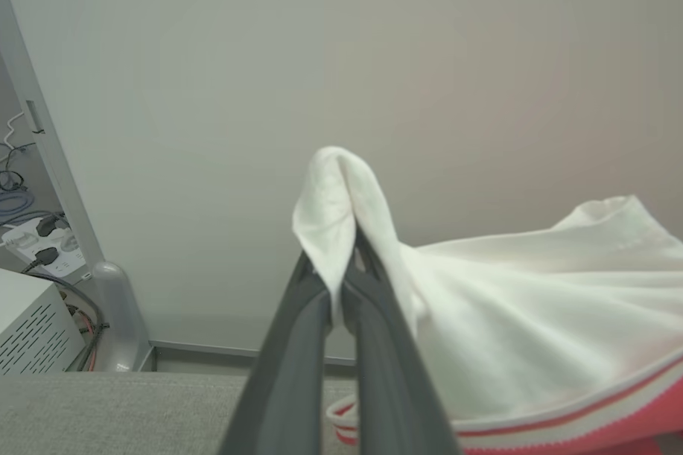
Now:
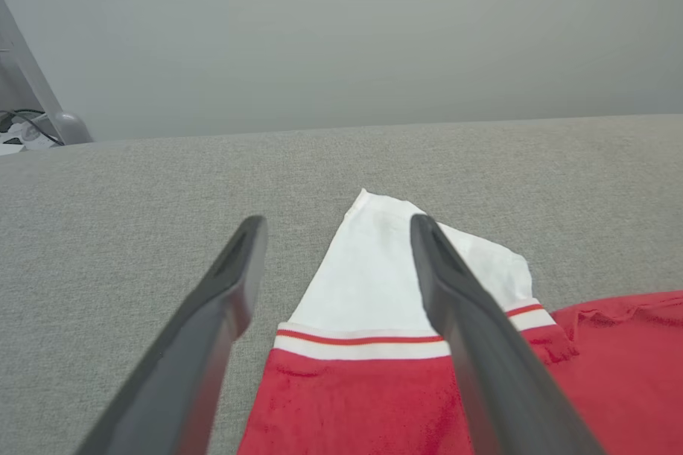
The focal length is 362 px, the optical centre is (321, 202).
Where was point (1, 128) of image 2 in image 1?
[41, 231]
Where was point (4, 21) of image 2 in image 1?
[60, 165]
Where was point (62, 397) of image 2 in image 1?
out of view
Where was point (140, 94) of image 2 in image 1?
[208, 262]
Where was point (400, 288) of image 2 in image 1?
out of view
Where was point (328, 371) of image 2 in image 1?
out of view
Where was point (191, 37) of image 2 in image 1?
[292, 212]
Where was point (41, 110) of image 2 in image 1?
[90, 213]
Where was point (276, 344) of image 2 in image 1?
out of view
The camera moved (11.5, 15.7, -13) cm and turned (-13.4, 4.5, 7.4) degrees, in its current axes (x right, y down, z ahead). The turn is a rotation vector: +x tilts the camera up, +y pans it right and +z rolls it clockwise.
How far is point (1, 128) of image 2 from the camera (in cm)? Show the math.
Same point in image 1: (41, 231)
Lens distortion: too large to triangulate
Depth ≈ 87.5 cm
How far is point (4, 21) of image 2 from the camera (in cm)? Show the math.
Same point in image 1: (60, 165)
Lens distortion: too large to triangulate
Depth ≈ 45.9 cm
